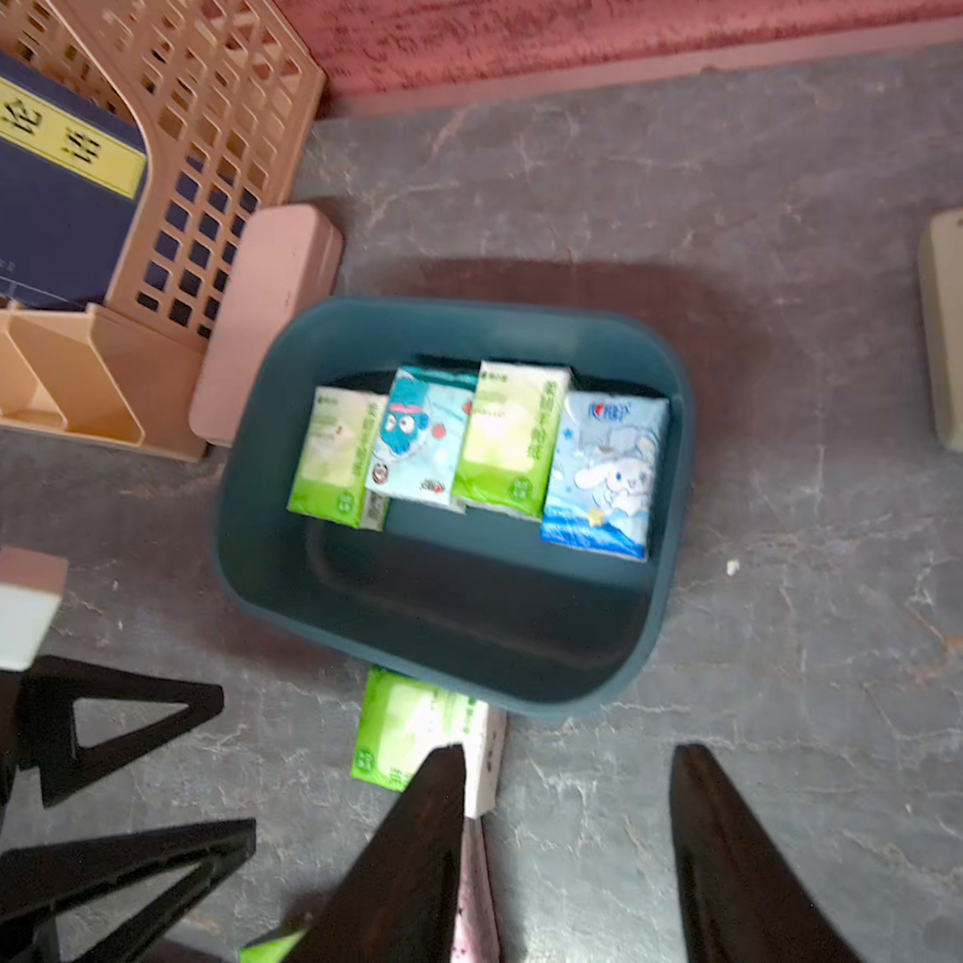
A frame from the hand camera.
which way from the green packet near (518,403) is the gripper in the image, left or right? right
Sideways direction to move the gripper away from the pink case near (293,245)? right
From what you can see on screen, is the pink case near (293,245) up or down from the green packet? up
